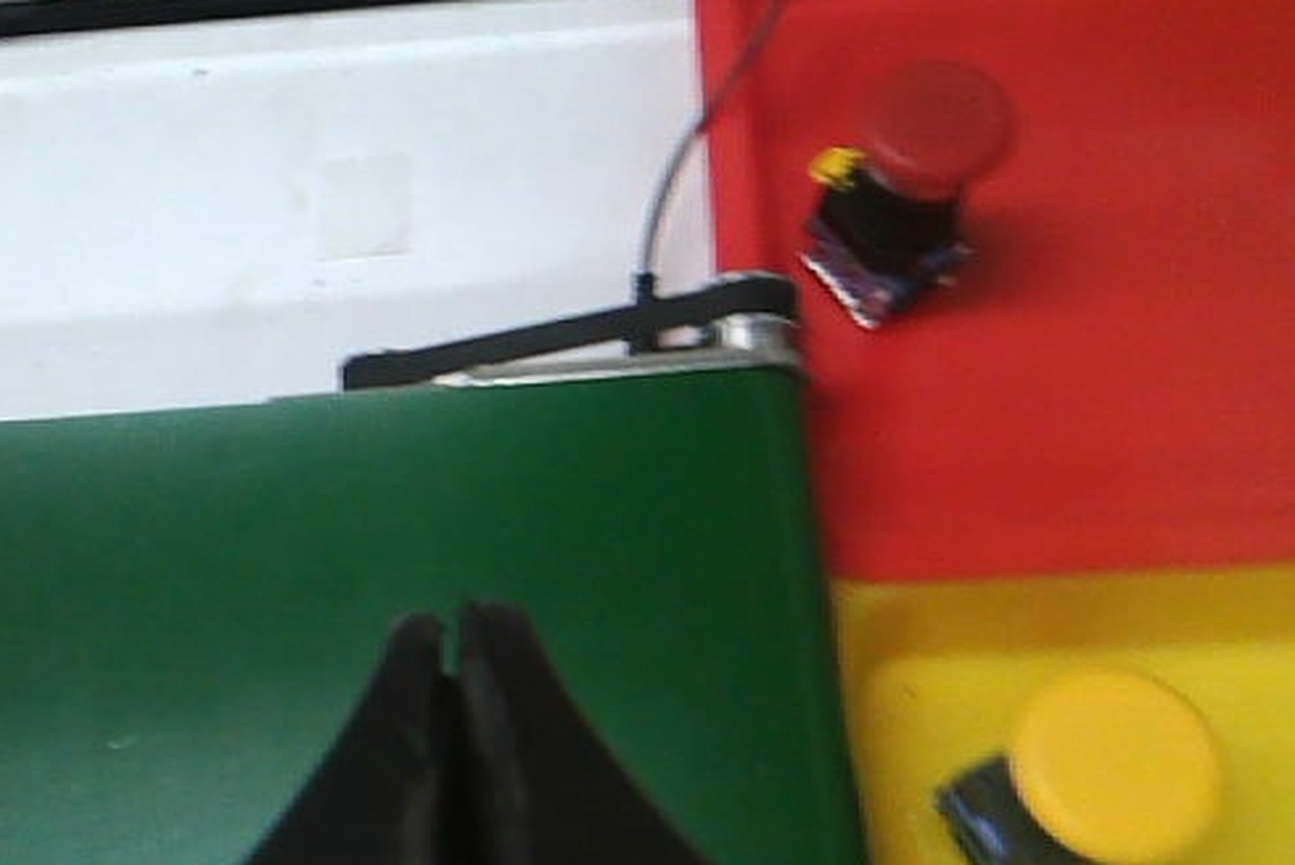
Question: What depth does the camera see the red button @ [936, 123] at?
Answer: Roughly 12.4 in.

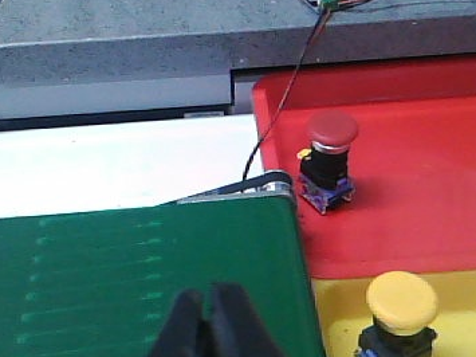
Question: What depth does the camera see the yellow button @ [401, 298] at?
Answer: Roughly 14.1 in.

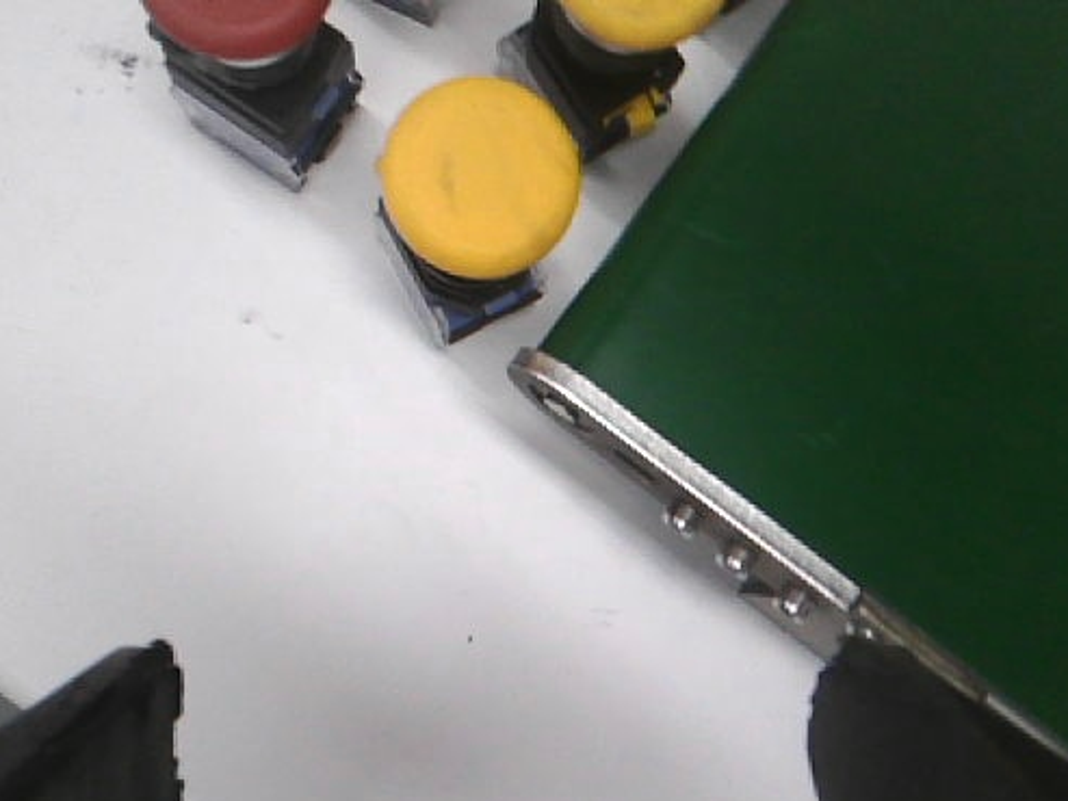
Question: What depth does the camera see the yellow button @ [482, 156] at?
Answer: Roughly 7.9 in.

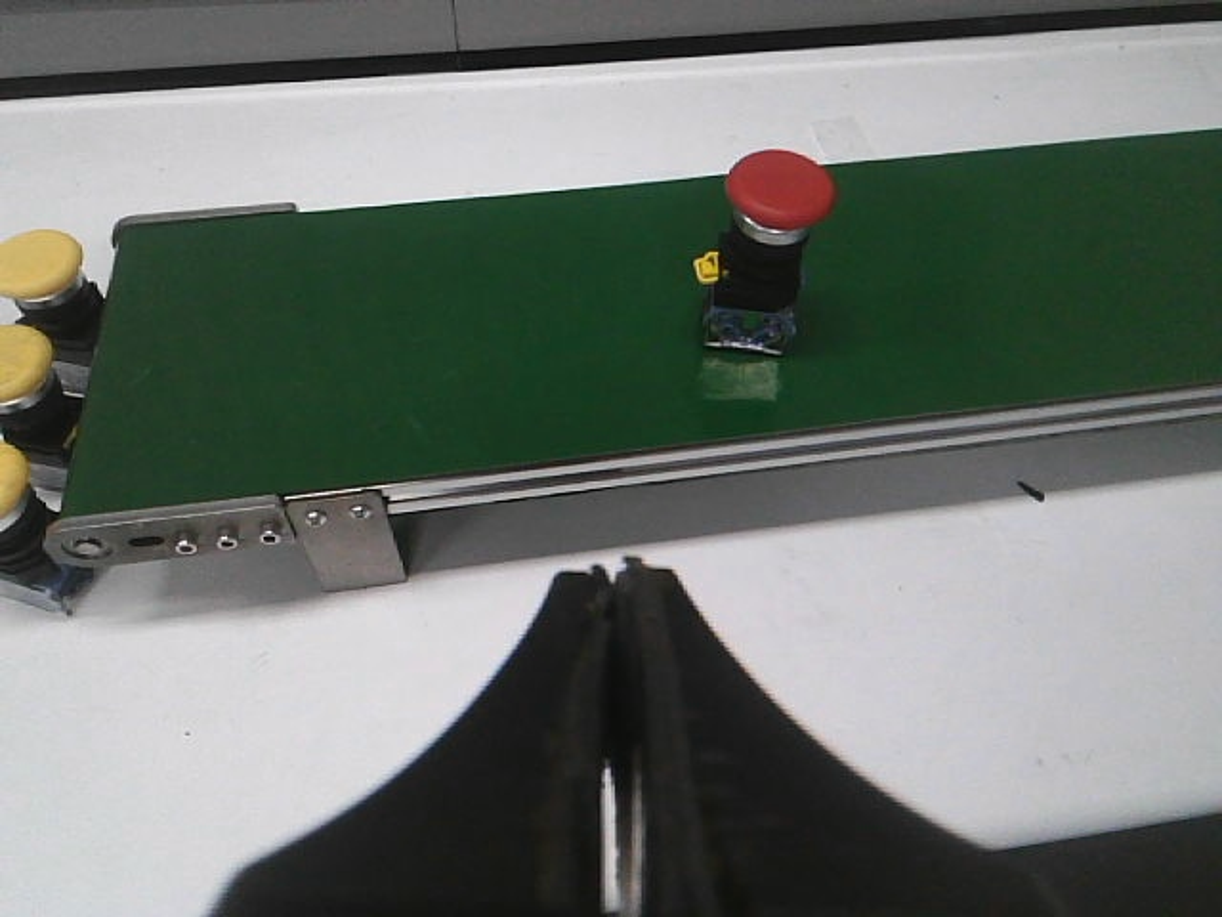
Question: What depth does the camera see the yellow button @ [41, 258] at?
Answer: Roughly 15.5 in.

